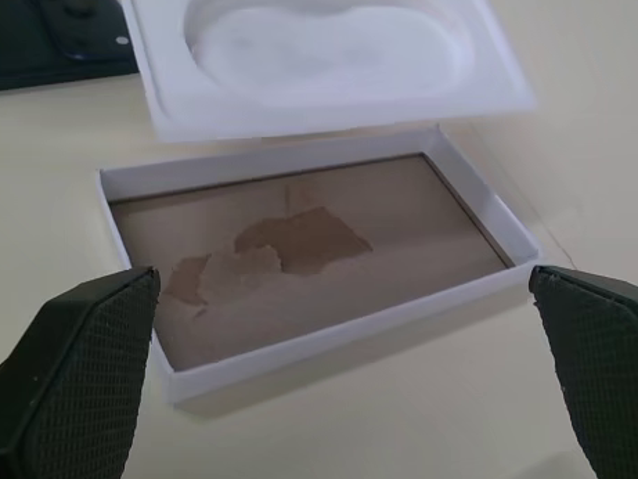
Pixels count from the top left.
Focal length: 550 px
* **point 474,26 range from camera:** 26.0 cm.
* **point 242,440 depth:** 16.1 cm.
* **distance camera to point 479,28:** 26.2 cm.
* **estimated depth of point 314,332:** 18.7 cm.
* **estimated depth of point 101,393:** 7.2 cm.
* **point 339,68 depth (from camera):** 22.9 cm.
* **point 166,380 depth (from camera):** 16.0 cm.
